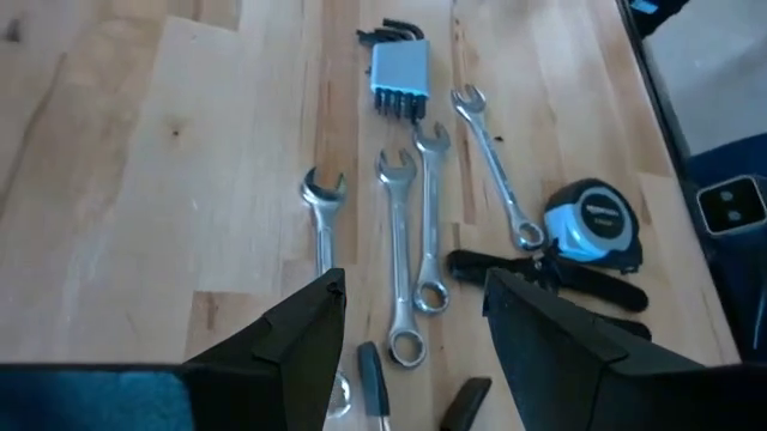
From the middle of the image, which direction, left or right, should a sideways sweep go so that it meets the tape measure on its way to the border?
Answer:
Right.
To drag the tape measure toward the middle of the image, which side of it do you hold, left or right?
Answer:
Left.
